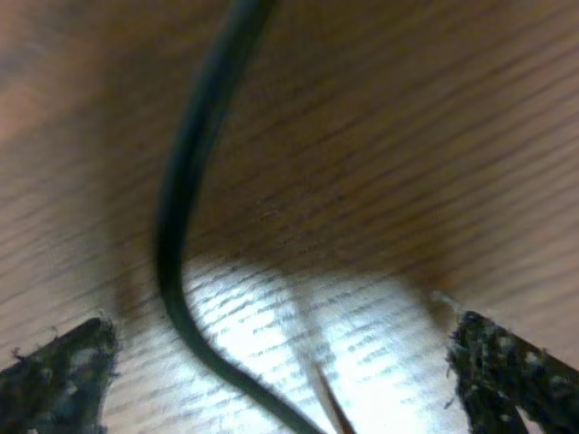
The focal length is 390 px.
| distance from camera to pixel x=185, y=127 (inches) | 4 |
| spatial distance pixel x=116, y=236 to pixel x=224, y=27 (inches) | 2 |
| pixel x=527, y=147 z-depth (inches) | 4 |
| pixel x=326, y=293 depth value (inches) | 4 |
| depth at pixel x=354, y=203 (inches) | 4 |
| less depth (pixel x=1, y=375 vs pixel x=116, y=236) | pixel x=1, y=375 |
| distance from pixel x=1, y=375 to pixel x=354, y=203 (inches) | 3 |
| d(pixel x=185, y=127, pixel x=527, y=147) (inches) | 3 |
